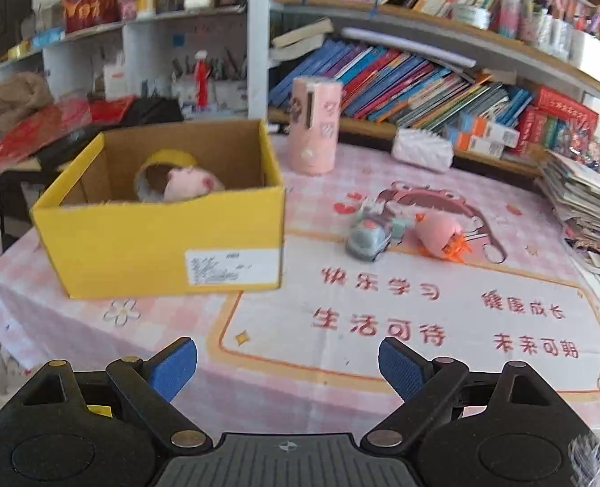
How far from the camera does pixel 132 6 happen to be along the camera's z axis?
2.159 ft

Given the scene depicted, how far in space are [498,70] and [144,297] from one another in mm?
917

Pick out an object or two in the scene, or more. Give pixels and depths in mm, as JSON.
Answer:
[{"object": "toy car", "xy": [367, 239], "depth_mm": 371}, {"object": "yellow box", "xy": [164, 252], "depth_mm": 286}]

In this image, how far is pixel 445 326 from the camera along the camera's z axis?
0.314 metres

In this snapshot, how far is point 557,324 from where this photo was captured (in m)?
0.318

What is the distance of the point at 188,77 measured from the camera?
0.860 metres

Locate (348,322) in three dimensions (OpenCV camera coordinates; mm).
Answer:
(47, 75, 312)

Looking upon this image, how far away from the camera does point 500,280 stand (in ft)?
1.241

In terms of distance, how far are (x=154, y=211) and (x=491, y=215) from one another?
52.9 centimetres

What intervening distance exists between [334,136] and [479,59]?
19.83 inches

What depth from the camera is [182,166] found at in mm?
404

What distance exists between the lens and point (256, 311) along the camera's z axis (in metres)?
0.315

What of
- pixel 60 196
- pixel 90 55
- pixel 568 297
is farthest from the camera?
pixel 90 55

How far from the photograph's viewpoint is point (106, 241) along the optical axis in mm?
265

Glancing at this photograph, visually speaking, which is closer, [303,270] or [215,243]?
[215,243]

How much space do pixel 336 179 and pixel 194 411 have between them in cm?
42.0

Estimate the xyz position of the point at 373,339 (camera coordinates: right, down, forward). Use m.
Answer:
(0.069, 0.089, 0.297)

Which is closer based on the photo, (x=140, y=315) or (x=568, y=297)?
(x=140, y=315)
